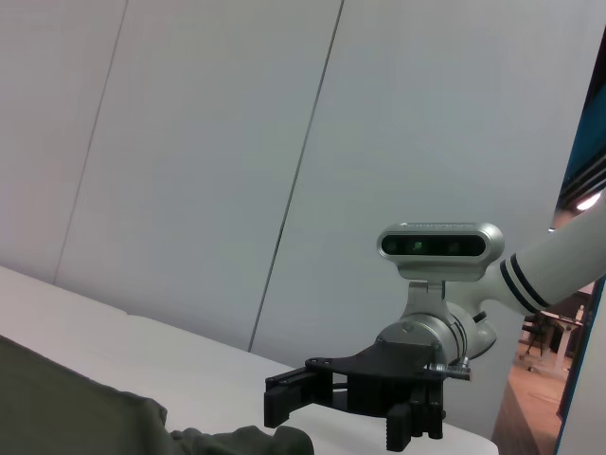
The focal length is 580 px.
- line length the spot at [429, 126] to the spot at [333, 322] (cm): 33.9
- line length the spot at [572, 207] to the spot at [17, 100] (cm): 313.3
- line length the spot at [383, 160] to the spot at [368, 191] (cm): 5.4
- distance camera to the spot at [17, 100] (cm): 107.4
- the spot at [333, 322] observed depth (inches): 35.9
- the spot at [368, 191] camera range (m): 0.906
